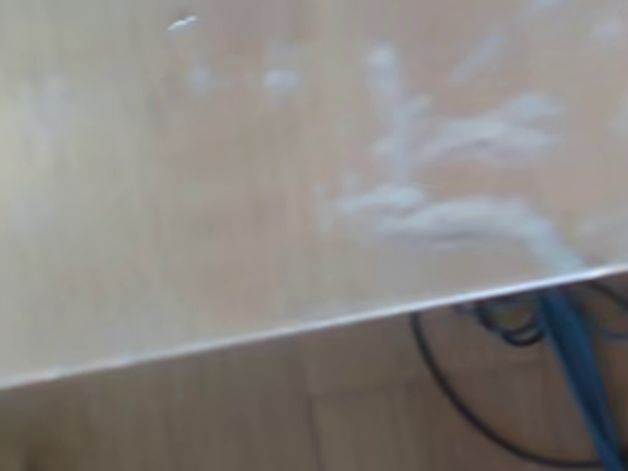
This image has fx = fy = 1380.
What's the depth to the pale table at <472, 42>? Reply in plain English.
32.2 cm.
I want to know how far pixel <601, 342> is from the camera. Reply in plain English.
The camera is 105.7 cm from pixel <601, 342>.
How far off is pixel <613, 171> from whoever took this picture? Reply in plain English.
31.8 cm from the camera.
